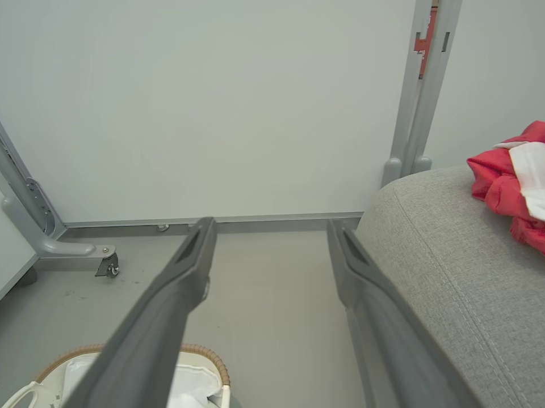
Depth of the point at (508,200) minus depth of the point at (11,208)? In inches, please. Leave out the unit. -14.0
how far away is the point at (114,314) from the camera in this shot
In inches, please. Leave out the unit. 25.0
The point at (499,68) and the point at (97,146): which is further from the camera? point at (97,146)
